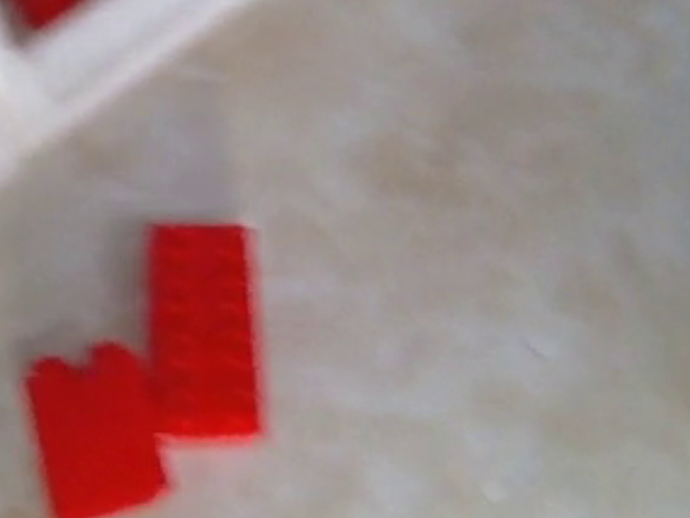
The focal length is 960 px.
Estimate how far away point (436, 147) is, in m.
0.34
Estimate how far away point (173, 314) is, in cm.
27.4
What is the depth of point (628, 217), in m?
0.34
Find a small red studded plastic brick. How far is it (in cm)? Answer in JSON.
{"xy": [200, 261], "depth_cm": 28.3}
